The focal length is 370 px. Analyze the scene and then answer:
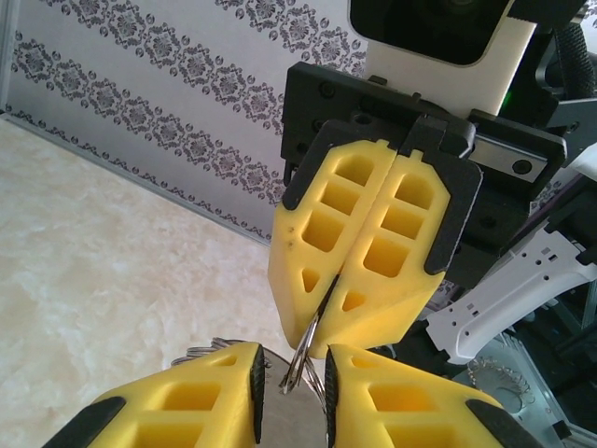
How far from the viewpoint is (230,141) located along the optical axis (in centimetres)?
67.8

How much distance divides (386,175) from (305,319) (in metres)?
0.050

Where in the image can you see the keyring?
(296, 368)

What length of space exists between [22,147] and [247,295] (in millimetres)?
411

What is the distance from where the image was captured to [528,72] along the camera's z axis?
0.191 meters

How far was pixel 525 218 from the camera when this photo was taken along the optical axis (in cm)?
13.5

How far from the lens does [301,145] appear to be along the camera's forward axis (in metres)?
0.160

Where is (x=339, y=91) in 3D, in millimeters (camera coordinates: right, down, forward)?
(17, -50, 135)

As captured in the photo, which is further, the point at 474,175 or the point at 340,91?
the point at 340,91

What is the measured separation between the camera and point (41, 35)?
0.589 meters

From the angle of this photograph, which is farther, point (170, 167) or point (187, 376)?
point (170, 167)

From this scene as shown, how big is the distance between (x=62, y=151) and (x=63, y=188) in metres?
0.094

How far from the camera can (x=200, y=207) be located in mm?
752

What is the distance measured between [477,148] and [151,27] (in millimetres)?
605

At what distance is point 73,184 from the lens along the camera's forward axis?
0.552 meters

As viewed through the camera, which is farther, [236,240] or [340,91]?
[236,240]

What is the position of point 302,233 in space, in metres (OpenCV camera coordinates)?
(0.003, 0.002, 0.106)

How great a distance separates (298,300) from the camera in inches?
3.84
